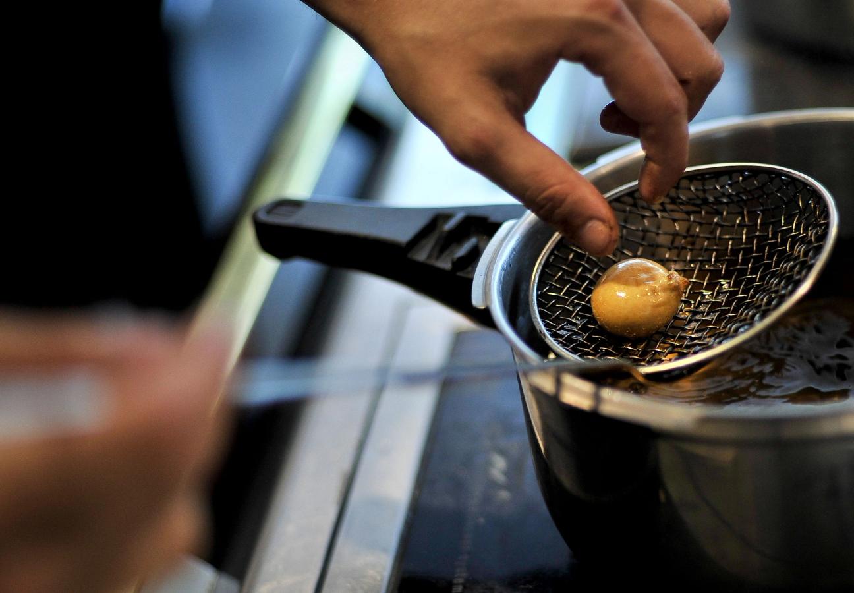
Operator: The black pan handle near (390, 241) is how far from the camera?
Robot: Approx. 383 millimeters.
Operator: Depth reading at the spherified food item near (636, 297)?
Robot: Approx. 347 millimeters.
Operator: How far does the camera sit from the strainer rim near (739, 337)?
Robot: Approx. 315 millimeters.
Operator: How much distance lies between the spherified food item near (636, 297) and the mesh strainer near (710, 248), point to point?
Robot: Approx. 43 millimeters.
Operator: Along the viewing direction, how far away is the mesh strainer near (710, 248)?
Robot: Approx. 374 millimeters.
